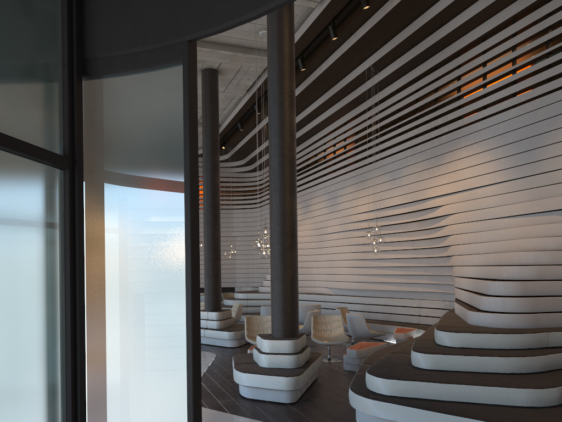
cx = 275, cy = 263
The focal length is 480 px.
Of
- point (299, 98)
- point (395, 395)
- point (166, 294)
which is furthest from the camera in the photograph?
point (299, 98)

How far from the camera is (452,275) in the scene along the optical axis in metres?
8.86

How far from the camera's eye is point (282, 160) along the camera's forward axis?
6383 mm

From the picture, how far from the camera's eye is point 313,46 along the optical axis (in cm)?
978

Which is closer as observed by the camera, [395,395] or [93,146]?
[93,146]

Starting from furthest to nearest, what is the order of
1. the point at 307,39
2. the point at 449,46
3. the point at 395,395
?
the point at 307,39 → the point at 449,46 → the point at 395,395

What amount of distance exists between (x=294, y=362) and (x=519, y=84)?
512 cm

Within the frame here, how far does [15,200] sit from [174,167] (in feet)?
1.76

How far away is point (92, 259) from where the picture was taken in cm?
188

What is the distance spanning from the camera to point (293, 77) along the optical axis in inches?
255

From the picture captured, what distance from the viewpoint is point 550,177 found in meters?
6.53

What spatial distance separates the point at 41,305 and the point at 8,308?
158 millimetres

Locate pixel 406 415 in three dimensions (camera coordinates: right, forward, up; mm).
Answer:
(1191, 4379, -1376)

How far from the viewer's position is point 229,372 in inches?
300

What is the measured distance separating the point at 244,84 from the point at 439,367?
881 cm

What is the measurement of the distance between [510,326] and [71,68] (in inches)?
206

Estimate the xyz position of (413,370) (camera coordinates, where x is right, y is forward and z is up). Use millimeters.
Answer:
(1433, 5019, -1111)

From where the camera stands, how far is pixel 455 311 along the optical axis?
722cm

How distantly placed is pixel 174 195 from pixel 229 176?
57.7ft

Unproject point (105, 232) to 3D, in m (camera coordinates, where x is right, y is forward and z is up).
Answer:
(-0.66, 1.87, 0.12)

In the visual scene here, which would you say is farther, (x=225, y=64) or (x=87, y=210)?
(x=225, y=64)

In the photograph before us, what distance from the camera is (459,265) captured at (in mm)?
8085

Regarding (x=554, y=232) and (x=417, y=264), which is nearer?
(x=554, y=232)
